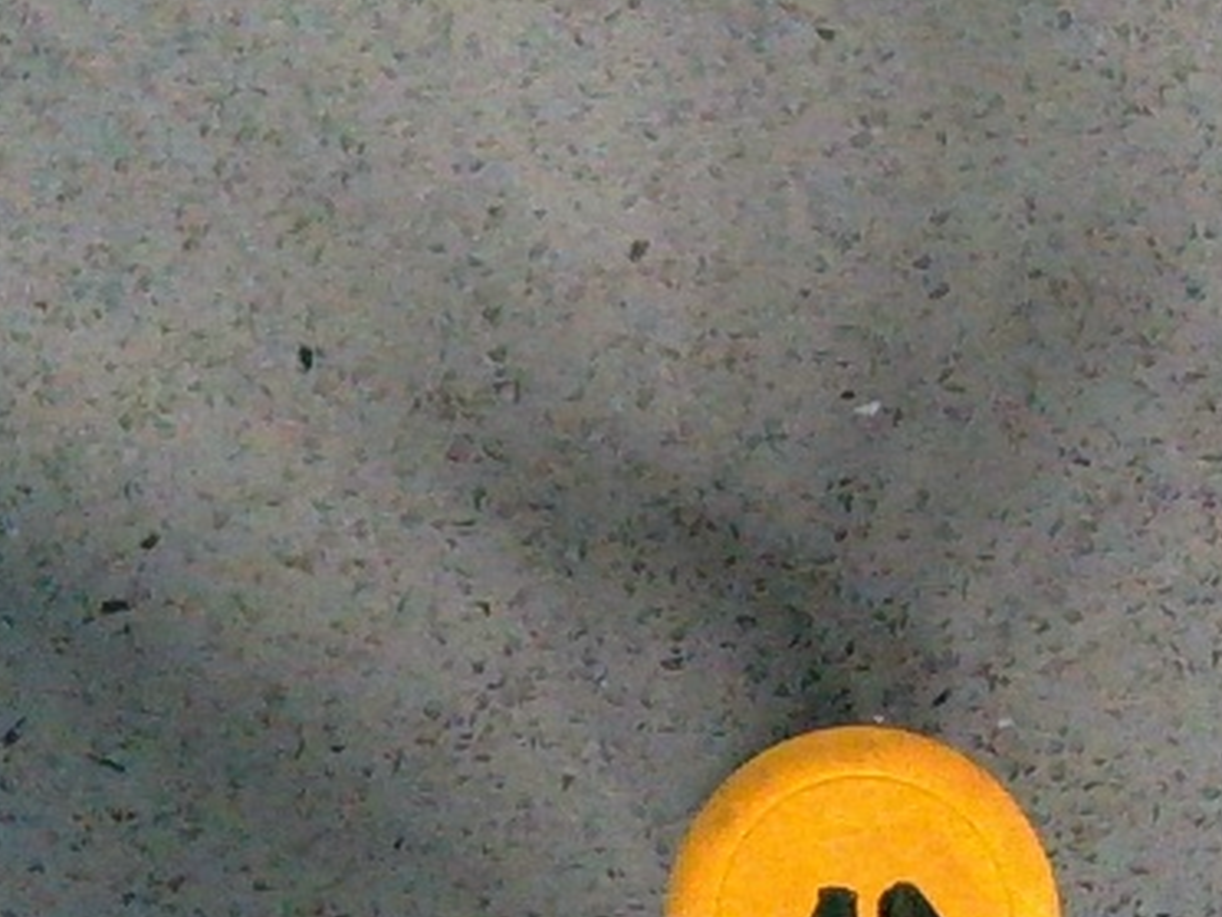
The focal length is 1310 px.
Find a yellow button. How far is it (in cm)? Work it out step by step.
Pixel: (865, 813)
Edges: (667, 915), (1047, 862)
Size in pixels = sqrt((1047 - 667)^2 + (915 - 862)^2) = 384 px
Real size ≈ 3.7 cm
Distance from the camera = focal length * real size / size in pixels = 1310 * 3.7 / 384 = 12.6 cm
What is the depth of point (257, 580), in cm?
20.8
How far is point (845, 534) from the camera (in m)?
0.209
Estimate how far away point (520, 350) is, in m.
0.215
